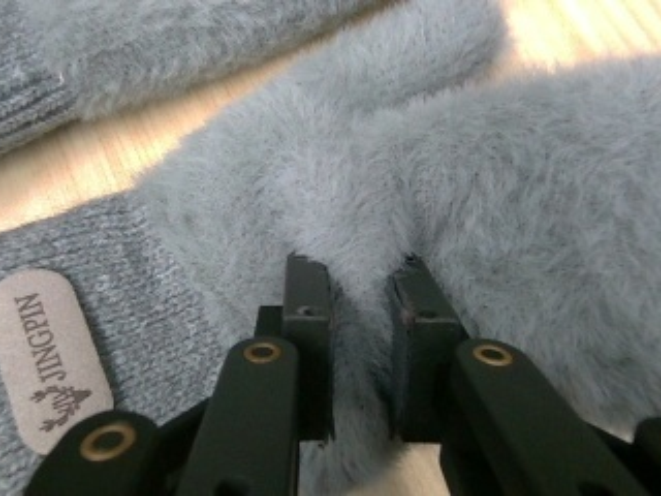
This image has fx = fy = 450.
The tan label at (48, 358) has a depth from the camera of 110mm.
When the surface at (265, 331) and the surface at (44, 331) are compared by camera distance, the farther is the surface at (44, 331).
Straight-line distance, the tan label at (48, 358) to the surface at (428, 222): 99mm.
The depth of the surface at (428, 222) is 97mm.
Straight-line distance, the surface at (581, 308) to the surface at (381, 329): 43mm.
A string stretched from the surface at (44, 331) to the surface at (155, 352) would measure 35mm.
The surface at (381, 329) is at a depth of 89mm.
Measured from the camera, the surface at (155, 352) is 95mm away.
